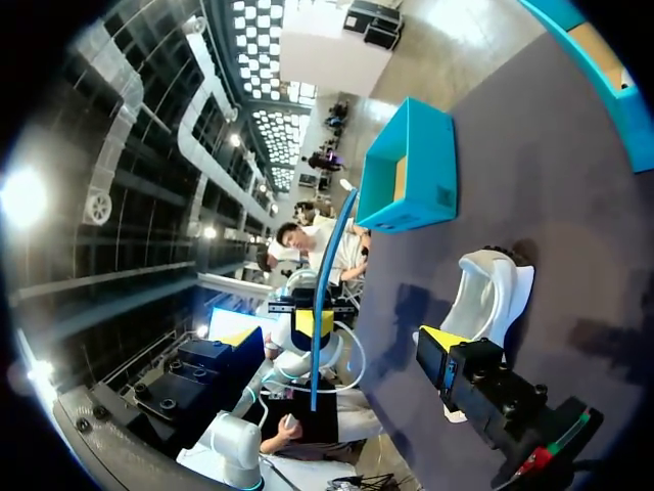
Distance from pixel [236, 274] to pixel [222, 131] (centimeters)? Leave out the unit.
527.7
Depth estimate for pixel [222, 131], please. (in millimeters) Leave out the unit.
5482
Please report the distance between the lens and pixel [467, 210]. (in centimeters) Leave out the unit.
39.8
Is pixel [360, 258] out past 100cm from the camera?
yes
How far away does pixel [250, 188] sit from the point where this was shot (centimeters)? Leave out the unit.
785.9
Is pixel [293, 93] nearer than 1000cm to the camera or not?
yes
